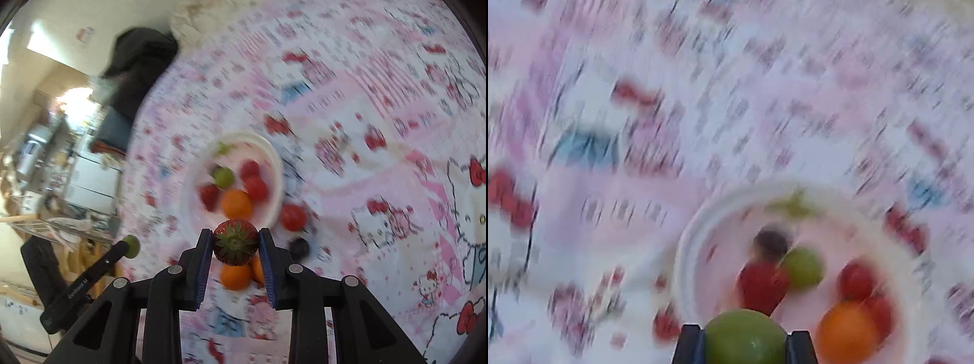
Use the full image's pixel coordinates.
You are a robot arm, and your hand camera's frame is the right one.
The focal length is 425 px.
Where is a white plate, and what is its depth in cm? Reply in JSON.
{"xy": [696, 239], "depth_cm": 28.7}
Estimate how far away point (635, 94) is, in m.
0.354
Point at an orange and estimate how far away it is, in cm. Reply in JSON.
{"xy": [846, 335], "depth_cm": 27.0}
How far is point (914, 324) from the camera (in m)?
0.309
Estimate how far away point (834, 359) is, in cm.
27.4
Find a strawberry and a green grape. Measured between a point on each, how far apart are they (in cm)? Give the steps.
Strawberry: pixel (760, 285), depth ≈ 27.8 cm
Green grape: pixel (802, 267), depth ≈ 30.3 cm
Gap across the image ≈ 3.3 cm
Depth gap = 30.3 − 27.8 = 2.5 cm
Distance = √(gap across the image² + depth gap²) = √(3.3² + 2.5²) = 4.1 cm
